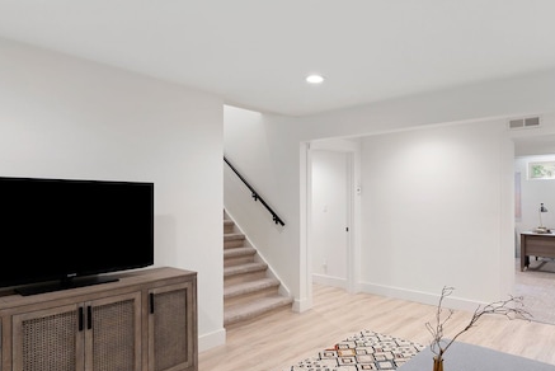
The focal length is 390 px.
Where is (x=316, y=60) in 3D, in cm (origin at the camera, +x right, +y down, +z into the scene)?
(31, -94, 294)

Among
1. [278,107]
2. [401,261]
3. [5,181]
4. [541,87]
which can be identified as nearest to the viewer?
[5,181]

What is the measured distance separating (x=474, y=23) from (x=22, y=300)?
307 cm

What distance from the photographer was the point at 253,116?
17.8 feet

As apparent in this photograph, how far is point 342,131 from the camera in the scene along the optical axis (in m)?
4.40

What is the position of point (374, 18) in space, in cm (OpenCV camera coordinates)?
(57, -97, 223)

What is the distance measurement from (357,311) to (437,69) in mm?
3055

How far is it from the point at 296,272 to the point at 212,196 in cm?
164

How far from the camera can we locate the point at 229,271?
485 centimetres

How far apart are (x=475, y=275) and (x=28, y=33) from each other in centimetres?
485

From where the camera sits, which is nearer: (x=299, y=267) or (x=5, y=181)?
(x=5, y=181)

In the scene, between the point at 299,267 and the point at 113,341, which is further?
the point at 299,267

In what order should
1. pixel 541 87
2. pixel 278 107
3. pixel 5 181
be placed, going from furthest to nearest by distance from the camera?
pixel 278 107 > pixel 541 87 > pixel 5 181

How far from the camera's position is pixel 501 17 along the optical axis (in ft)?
6.96

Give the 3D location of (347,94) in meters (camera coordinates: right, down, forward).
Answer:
(0.71, -0.90, 3.85)

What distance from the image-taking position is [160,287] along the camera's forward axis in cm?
294

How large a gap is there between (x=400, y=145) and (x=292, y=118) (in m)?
1.58

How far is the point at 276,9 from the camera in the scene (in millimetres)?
2179

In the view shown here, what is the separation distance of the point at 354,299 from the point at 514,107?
10.9 ft

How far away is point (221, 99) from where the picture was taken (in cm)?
401

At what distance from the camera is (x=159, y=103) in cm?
355

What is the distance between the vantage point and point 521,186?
8192 mm

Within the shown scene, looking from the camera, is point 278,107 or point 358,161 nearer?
point 278,107
